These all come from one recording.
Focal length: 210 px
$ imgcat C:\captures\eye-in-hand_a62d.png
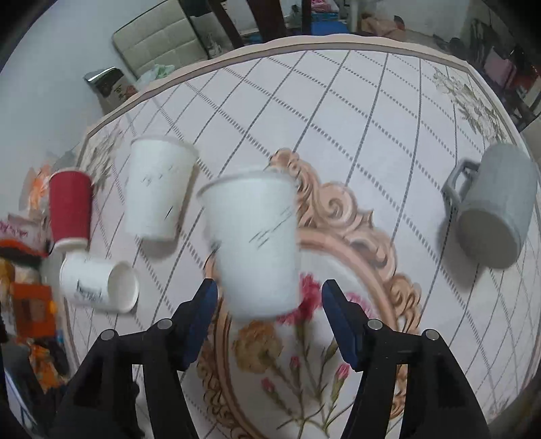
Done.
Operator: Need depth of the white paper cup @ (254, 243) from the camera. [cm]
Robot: 11.5
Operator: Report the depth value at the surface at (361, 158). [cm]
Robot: 17.4
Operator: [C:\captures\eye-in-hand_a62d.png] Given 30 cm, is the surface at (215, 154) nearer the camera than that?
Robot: Yes
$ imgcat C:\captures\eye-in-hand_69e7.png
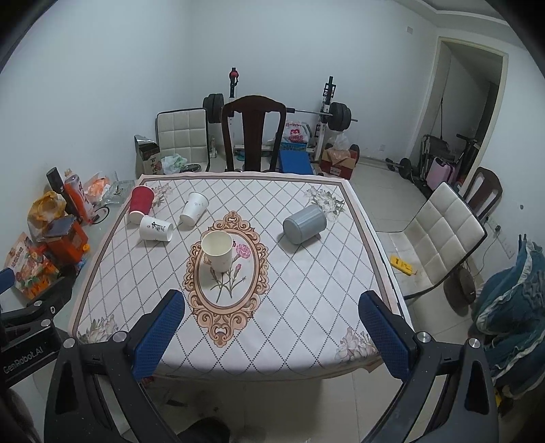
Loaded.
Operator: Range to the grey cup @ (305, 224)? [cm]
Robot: 54.1
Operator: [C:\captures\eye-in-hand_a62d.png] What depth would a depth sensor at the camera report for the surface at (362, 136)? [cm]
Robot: 17.8
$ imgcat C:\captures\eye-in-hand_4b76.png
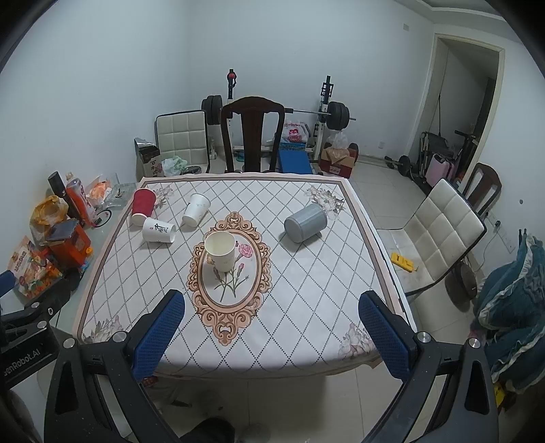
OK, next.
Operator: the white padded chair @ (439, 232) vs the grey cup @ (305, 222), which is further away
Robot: white padded chair
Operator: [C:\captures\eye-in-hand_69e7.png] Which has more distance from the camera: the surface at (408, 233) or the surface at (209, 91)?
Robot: surface at (209, 91)
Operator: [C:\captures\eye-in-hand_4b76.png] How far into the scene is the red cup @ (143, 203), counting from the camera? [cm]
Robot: 58.8
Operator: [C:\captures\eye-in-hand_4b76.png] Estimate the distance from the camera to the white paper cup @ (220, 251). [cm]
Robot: 46.3
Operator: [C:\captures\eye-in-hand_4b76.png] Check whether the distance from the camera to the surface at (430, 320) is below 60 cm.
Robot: No
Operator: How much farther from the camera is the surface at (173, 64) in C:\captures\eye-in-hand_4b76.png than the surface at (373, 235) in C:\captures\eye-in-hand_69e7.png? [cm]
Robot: 61.5
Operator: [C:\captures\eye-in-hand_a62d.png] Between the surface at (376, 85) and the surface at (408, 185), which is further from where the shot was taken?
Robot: surface at (376, 85)
